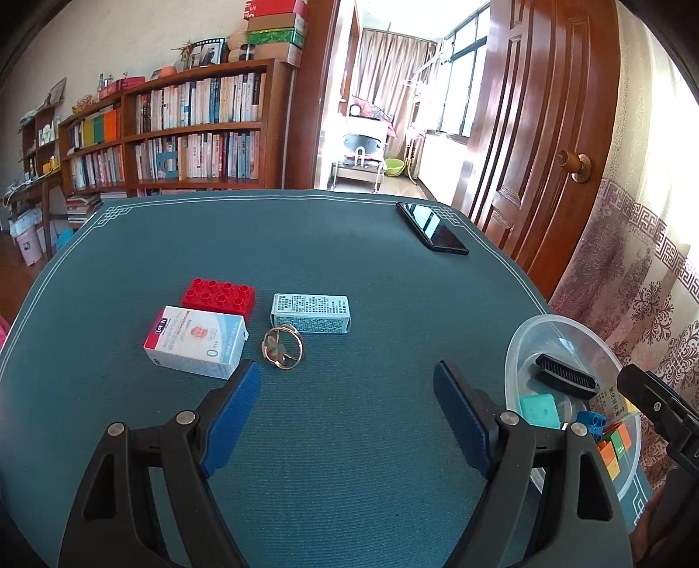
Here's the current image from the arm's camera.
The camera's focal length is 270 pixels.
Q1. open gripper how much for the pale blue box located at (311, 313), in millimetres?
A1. Roughly 33 mm

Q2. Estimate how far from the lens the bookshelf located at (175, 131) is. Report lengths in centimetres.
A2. Roughly 83.9 cm

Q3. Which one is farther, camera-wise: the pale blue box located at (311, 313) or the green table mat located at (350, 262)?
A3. The green table mat

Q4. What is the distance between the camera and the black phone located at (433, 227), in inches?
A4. Roughly 16.6 in

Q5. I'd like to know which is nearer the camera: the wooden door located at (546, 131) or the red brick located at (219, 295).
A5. The red brick

